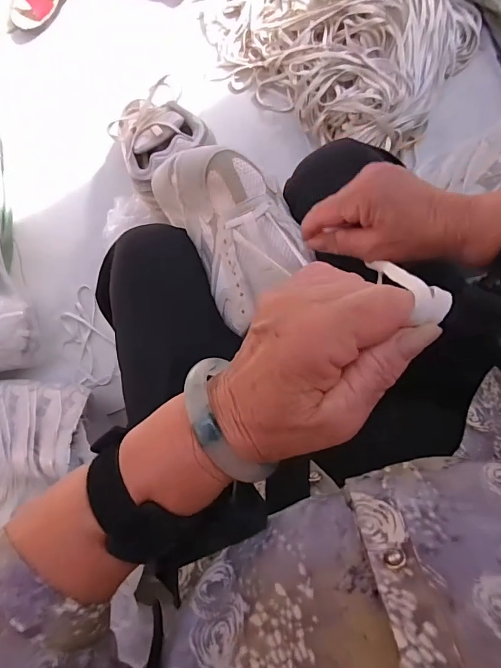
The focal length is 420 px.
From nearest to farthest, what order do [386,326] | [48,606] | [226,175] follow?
1. [386,326]
2. [48,606]
3. [226,175]

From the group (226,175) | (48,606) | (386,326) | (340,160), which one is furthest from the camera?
(340,160)

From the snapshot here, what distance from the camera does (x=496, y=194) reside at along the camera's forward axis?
281mm

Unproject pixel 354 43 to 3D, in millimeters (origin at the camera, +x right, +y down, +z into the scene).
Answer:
(176, -500, 725)

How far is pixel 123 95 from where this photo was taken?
82.6 centimetres

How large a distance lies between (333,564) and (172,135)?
1.810 feet

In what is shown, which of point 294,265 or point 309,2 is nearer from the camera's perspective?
point 294,265

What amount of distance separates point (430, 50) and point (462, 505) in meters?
0.772

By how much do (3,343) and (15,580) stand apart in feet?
2.093

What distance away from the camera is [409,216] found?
29.1cm

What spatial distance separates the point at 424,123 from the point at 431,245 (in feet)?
1.959

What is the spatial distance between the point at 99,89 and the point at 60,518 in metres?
0.884

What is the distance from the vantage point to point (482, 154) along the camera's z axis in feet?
1.763

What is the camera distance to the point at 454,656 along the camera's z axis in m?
0.172

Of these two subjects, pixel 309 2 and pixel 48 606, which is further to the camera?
pixel 309 2

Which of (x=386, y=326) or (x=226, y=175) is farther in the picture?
(x=226, y=175)

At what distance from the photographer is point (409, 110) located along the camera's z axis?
2.334 ft

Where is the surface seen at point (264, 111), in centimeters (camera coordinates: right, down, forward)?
(2.4, -42.1, 78.3)

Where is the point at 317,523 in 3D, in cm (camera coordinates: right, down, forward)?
(3.5, 10.1, 23.4)

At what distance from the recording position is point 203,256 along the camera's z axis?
422 millimetres

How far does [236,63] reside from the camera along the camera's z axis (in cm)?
79.6

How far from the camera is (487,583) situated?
0.192 metres
